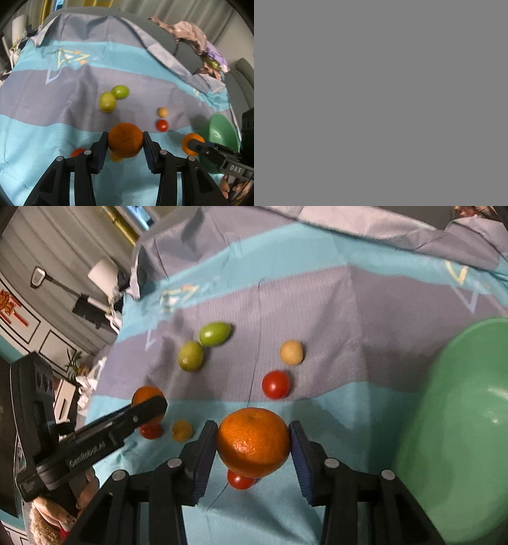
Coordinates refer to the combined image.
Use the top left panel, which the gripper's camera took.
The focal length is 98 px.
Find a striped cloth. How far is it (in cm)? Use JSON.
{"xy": [47, 95], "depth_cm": 17.0}
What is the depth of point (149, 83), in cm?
27.0
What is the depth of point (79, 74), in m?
0.195
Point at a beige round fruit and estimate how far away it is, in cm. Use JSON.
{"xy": [162, 112], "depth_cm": 23.2}
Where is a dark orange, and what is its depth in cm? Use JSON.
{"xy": [125, 140], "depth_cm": 9.6}
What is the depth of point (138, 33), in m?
0.337
